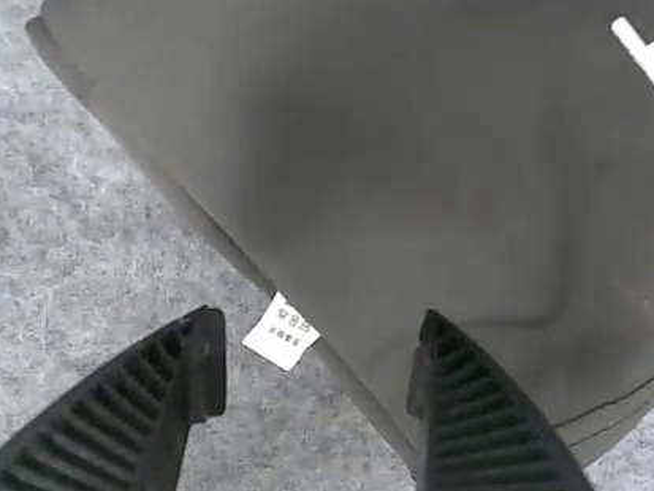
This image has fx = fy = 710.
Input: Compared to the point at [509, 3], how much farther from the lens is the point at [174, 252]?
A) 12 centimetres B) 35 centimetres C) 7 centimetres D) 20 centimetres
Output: C
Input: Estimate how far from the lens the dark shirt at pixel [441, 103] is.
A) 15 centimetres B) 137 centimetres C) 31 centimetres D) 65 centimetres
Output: A
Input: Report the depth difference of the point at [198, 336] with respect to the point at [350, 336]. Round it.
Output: -4 centimetres
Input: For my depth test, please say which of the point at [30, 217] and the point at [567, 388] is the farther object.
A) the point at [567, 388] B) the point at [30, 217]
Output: B
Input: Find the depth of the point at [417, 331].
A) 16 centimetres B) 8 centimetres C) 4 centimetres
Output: A
